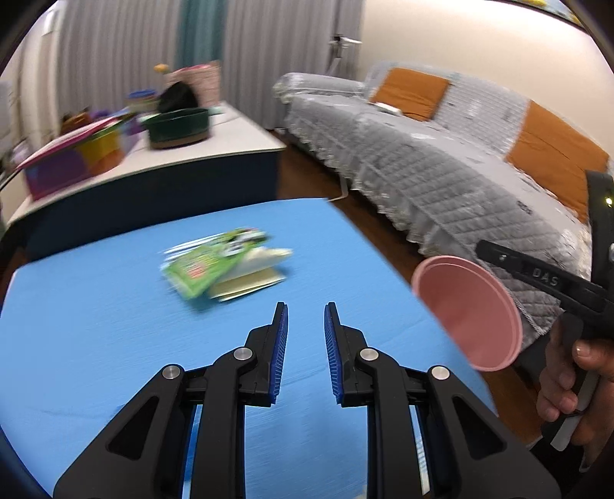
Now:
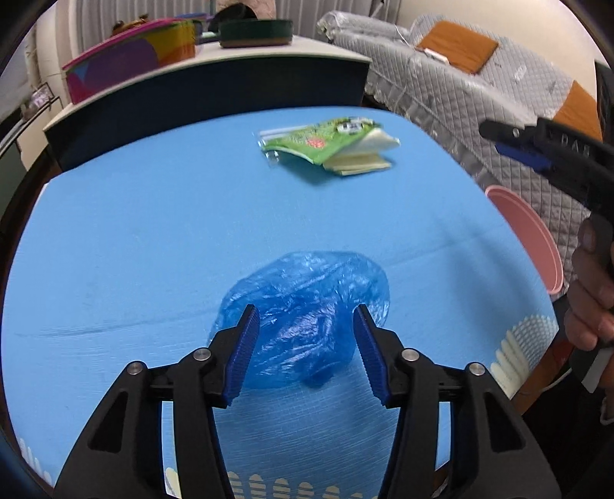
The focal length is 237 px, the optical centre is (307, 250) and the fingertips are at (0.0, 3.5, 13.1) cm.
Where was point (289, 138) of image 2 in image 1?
[182, 262]
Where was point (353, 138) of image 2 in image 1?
[231, 262]
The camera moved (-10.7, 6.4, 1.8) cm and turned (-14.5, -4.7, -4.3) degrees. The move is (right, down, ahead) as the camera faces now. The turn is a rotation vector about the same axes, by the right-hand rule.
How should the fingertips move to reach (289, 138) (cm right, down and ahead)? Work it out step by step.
In image 1: (182, 262)
Lens distortion: too large to triangulate
Depth by eye ≈ 24.8 cm
Right of the camera ≈ -2.1 cm
Down from the camera ≈ -12.7 cm
From the fingertips = (right, down, depth) − fingertips = (-2.1, -12.7, 24.8) − (0.0, 3.5, 13.1) = (-2.1, -16.2, 11.7) cm
Would the fingertips close on that exact spot? no
